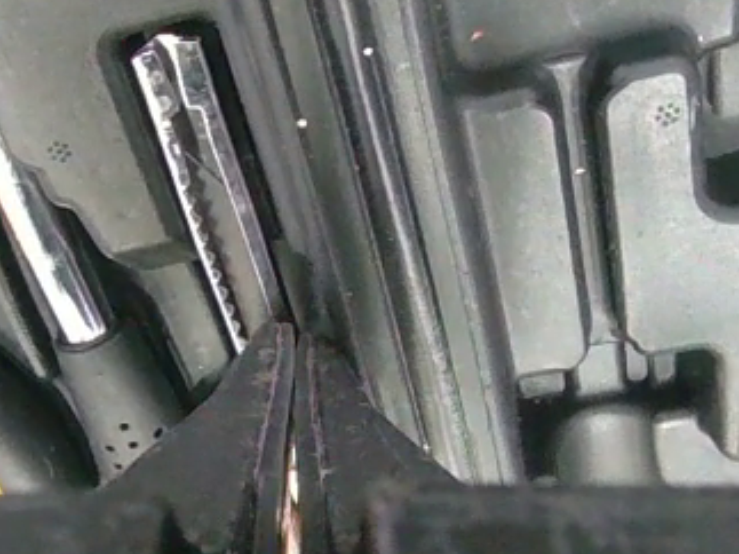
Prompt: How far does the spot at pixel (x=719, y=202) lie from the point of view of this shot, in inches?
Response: Approximately 5.5 inches.

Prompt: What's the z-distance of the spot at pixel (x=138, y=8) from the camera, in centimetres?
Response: Approximately 11.7 centimetres.

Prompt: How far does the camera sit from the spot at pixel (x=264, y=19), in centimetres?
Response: Approximately 11.1 centimetres.

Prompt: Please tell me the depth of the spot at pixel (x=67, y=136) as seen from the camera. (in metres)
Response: Approximately 0.127 metres.

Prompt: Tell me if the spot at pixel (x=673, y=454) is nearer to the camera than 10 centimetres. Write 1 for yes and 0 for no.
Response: 0

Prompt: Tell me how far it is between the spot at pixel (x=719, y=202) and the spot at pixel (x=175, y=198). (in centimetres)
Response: Approximately 8.3 centimetres.

